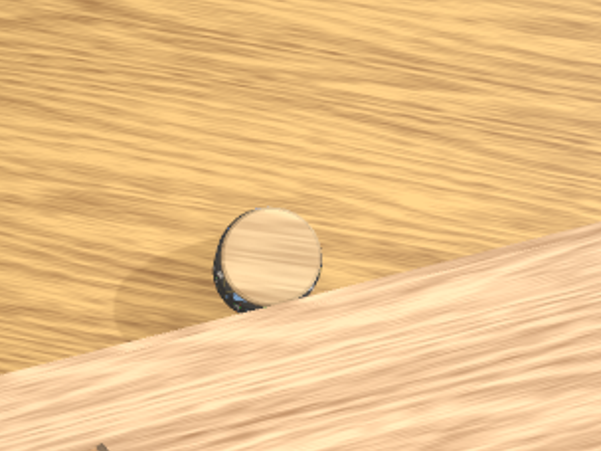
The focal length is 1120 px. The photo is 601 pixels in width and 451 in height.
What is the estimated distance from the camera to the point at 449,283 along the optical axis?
512 mm

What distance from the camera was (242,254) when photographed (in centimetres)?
74.1

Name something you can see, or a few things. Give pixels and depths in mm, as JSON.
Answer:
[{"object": "jar", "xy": [265, 260], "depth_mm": 742}]

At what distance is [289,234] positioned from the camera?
2.448ft

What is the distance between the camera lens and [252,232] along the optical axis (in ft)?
2.441

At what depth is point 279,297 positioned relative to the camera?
2.427 ft

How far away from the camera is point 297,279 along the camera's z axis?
74.3 cm

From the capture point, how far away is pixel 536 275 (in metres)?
0.516

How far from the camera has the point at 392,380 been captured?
50.3 cm

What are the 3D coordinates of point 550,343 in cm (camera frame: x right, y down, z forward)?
(10.7, 5.2, 51.3)

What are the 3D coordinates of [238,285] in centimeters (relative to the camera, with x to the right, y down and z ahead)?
(-4.0, 3.9, 73.8)
